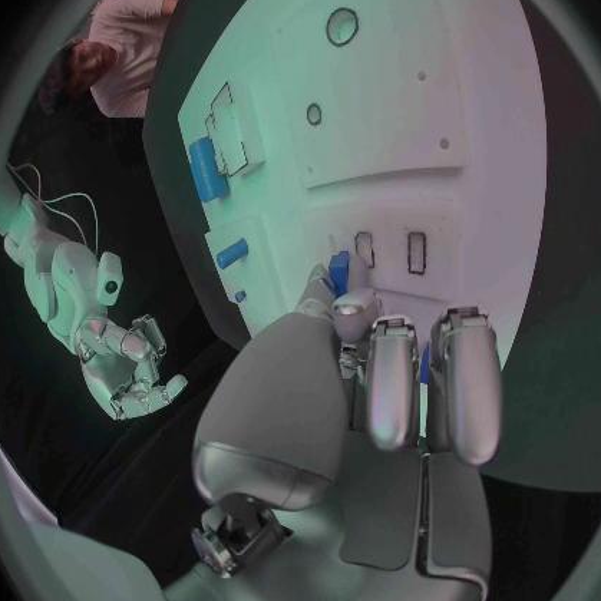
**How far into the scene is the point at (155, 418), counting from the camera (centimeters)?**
74.5 centimeters

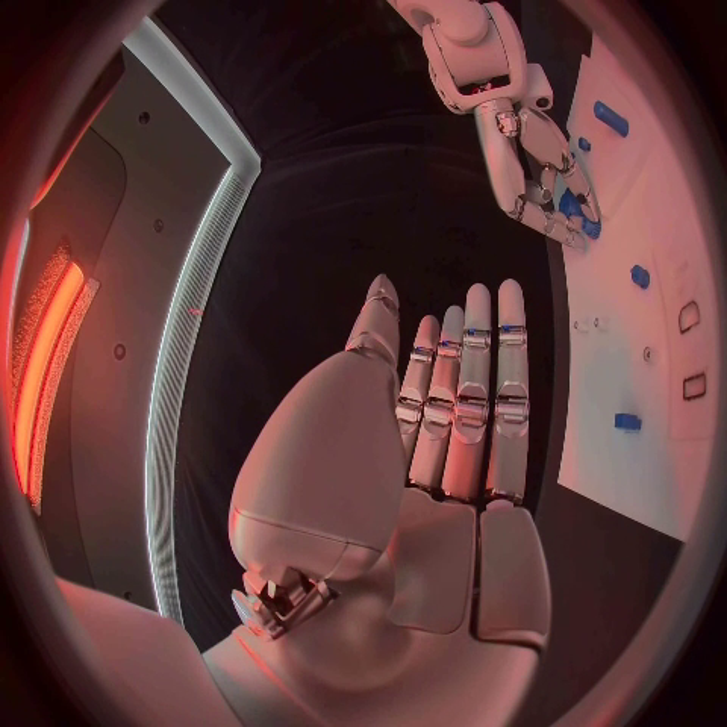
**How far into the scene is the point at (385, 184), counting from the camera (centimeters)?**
68.0 centimeters

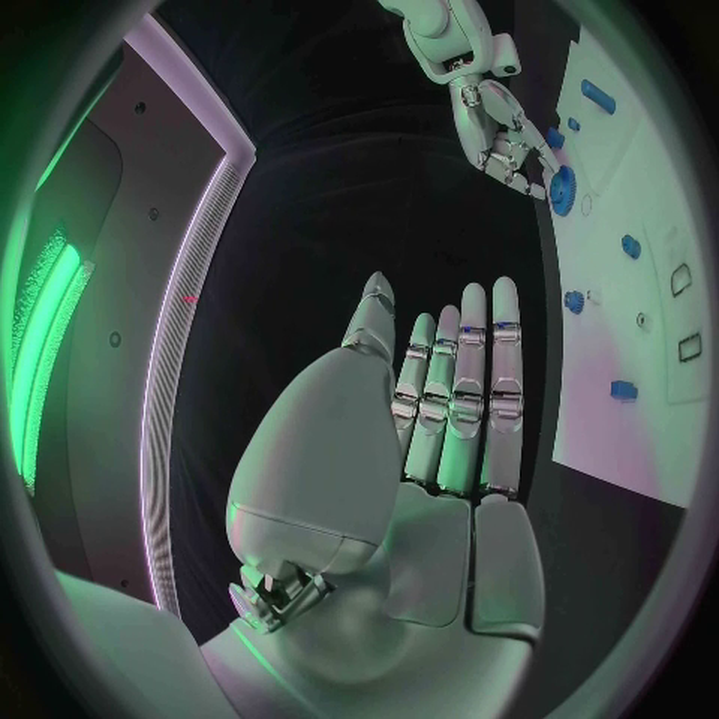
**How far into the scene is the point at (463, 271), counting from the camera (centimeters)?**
48.9 centimeters

